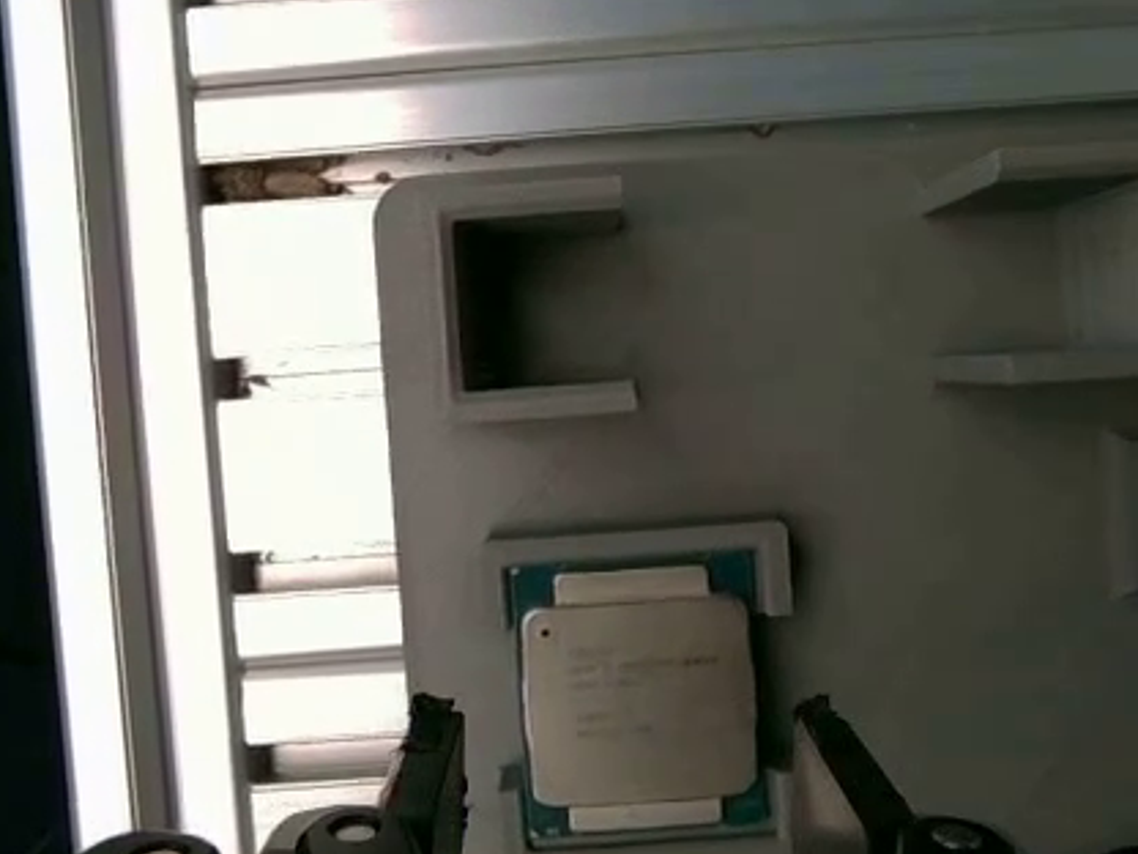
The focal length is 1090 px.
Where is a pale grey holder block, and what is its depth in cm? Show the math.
Pixel: (1114, 206)
Endpoints: (1056, 148), (1070, 380)
Apparent span = √((1070 − 1056)² + (380 − 148)²) = 232 px
Real span ≈ 3.8 cm
Distance = focal length × real span ÷ apparent span = 1090 × 3.8 ÷ 232 = 17.9 cm
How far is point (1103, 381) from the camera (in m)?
0.214
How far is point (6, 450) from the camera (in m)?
1.047
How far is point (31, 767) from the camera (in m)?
1.061
